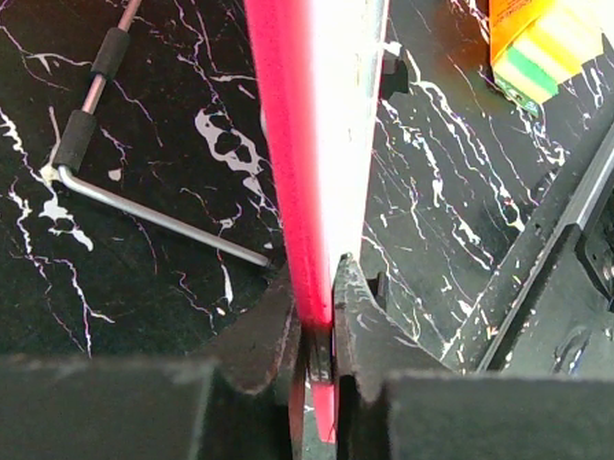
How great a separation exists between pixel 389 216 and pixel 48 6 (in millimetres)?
216

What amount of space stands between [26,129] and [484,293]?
0.30 m

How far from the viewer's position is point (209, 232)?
259mm

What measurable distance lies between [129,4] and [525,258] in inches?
13.15

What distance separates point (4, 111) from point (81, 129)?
0.03 meters

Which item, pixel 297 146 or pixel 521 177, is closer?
pixel 297 146

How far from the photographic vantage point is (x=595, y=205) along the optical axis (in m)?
0.49

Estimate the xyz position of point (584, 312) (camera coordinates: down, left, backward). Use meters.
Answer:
(0.068, -0.230, -0.438)

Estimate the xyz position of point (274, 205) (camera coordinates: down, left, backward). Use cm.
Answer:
(-1.3, 1.7, -28.6)

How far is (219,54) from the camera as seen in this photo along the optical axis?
28.8 cm

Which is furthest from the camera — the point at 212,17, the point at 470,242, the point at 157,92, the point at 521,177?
the point at 521,177

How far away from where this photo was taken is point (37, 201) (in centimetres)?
21.8

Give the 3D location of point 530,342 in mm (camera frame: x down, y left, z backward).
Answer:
(82, -163, -386)

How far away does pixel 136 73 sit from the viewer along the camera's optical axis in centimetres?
25.7

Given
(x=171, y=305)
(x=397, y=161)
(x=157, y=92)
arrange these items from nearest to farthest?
(x=171, y=305) < (x=157, y=92) < (x=397, y=161)

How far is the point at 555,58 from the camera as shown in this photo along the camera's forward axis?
0.44 m

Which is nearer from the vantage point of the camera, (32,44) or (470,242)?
(32,44)

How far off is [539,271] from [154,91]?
0.33 meters

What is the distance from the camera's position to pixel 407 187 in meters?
0.35

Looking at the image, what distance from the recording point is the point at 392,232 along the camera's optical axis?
0.33 m

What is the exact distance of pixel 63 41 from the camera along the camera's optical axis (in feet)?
0.79

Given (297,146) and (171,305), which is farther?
(171,305)

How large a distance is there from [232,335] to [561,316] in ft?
1.28
